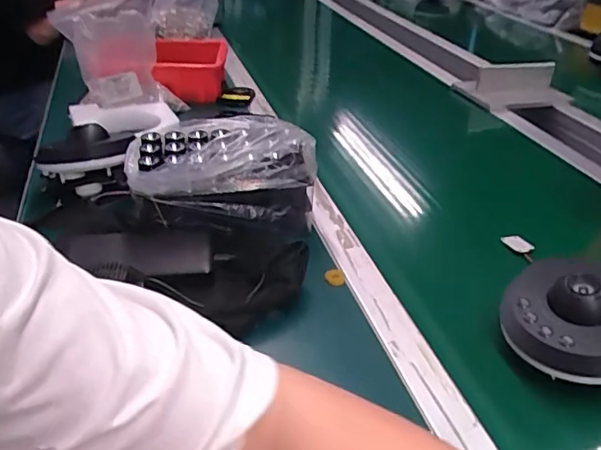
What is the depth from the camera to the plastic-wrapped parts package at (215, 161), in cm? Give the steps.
Opposite edges: (124, 163), (316, 146)
True size parallel to the image plane ~ 22.3 cm
Size in the image = sqrt((316 - 124)**2 + (163 - 146)**2) = 193 px
Focal length ~ 560 px
Depth = focal length * true size / size in the image = 560 * 22.3 / 193 = 64.7 cm
